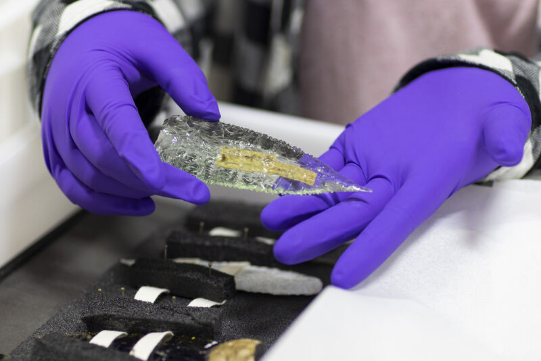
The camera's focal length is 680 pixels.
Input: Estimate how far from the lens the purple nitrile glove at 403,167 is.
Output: Approximately 39.8 cm.
